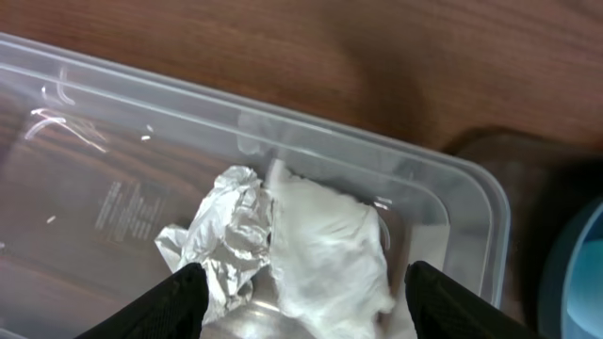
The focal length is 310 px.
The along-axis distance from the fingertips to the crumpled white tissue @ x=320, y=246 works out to 7cm.
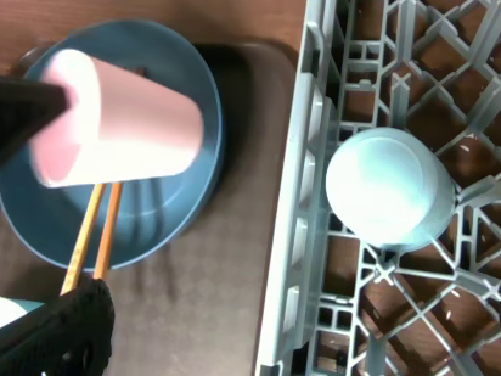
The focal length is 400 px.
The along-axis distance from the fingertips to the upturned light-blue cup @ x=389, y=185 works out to 10cm.
